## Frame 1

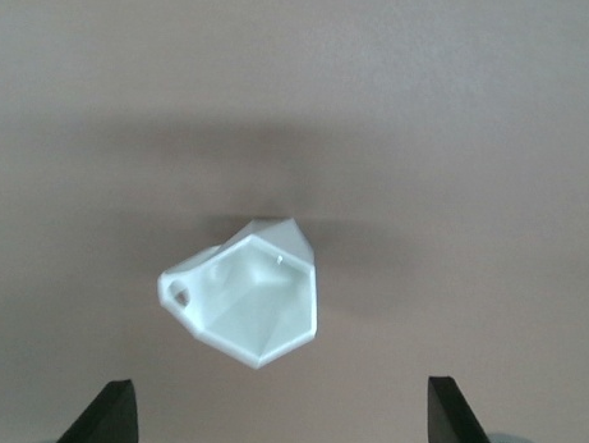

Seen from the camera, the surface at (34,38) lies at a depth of 38.1 cm.
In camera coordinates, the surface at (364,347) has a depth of 41.8 cm.
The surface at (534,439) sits 42.3 cm from the camera.
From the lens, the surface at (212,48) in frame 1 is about 36.9 cm away.
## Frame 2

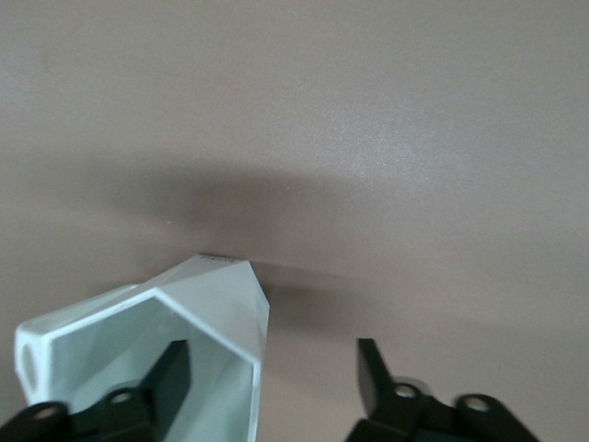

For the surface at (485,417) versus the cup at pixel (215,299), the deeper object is the cup at pixel (215,299).
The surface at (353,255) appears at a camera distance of 21.0 cm.
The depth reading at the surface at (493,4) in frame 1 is 34.1 cm.
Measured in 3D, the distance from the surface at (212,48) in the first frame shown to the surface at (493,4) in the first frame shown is 20.7 cm.
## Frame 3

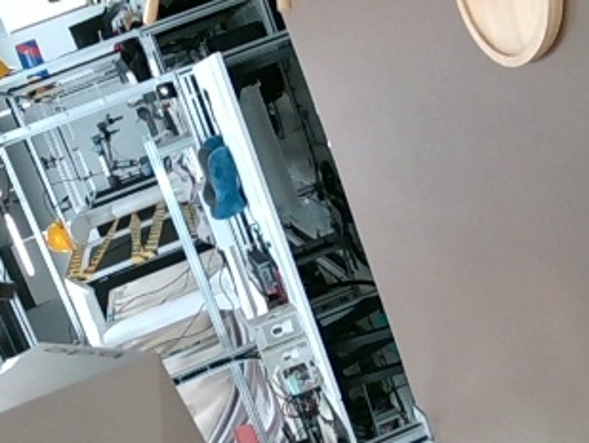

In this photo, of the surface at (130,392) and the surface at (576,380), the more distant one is the surface at (576,380).
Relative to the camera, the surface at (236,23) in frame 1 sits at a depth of 36.3 cm.
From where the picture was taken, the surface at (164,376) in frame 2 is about 12.5 cm away.
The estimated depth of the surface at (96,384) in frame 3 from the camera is 15.3 cm.
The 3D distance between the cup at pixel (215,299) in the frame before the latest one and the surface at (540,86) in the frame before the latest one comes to 19.9 cm.
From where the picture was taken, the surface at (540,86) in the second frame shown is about 19.0 cm away.
